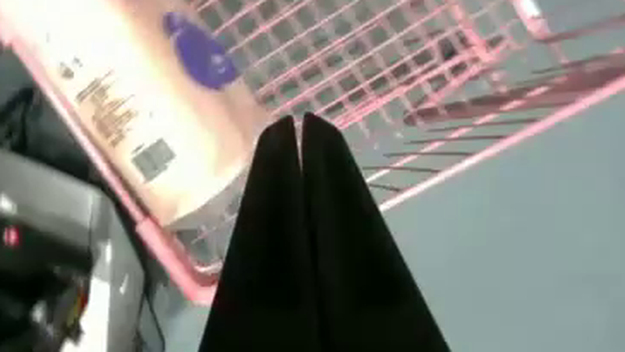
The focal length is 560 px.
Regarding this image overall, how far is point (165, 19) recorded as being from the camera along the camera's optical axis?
388 mm

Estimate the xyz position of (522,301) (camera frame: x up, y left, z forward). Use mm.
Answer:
(-229, -378, 1103)

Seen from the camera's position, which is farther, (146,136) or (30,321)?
(30,321)

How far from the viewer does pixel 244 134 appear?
402 mm

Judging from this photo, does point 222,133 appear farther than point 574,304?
No

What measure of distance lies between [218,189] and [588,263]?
0.939m

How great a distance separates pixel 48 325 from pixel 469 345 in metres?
0.740

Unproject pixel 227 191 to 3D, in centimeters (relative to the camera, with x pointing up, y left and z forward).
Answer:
(-1.0, 5.8, 37.5)

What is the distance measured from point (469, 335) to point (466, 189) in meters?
0.273

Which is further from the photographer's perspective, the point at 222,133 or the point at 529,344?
the point at 529,344

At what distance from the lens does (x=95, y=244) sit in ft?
2.675

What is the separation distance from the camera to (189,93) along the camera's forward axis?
375 mm

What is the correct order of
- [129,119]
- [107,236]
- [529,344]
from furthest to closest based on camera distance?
[529,344] → [107,236] → [129,119]

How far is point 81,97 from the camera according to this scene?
0.356m

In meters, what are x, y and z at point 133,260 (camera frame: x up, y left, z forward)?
(-0.128, 0.275, 0.841)

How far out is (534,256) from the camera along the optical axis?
1.093 metres

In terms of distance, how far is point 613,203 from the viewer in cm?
110.0

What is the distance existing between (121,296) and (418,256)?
1.731 ft

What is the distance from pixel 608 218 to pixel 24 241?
1006 millimetres

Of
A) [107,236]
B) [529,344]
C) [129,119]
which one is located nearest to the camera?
[129,119]

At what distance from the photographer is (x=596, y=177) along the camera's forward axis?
1088mm

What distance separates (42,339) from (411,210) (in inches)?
25.57

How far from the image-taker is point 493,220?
1.070m
